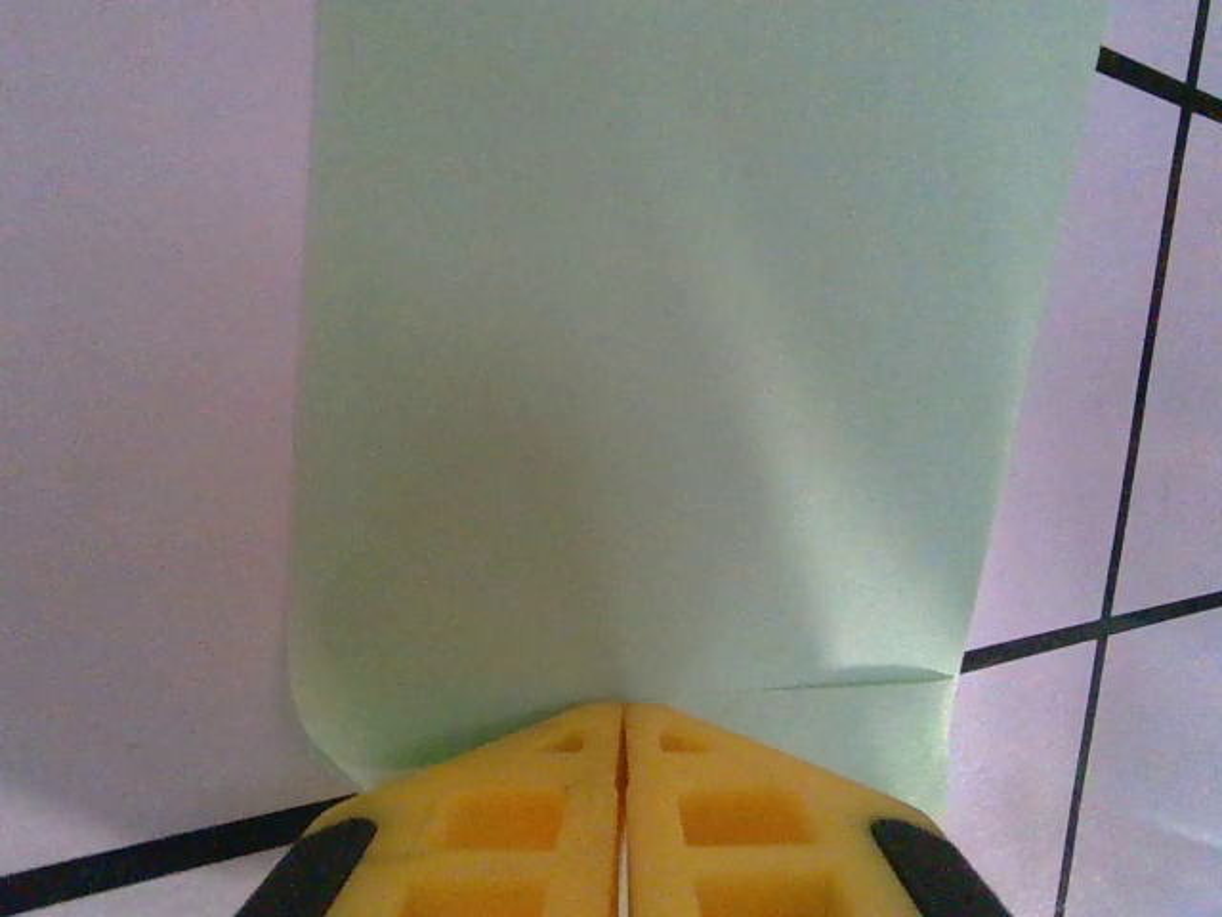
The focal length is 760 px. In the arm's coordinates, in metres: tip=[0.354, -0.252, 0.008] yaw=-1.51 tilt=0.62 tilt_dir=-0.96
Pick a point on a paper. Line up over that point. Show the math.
Paper: at (688, 344)
Going straight down, the gripper lands at: (617, 736)
Error right in the image ≈ 0.009 m
Error up in the image ≈ 0.049 m
Image right, in the arm's axes = (cos(yaw), sin(yaw)) = (cos(-1.51), sin(-1.51)) = (0.061, -0.998)
Image up, in the arm's axes = (-sin(yaw), cos(yaw)) = (0.998, 0.061)
Move = error right · image right + error up · image up = 0.009 · (0.061, -0.998) + 0.049 · (0.998, 0.061) = (0.049, -0.006) m
Target = tip + move = (0.354, -0.252) + (0.049, -0.006) = (0.403, -0.258) m
Distance to move = √(0.049² + (-0.006)²) = 0.049 m
Lined up before the move (within 0.02 m)? 0.049 ≥ 0.02, so no
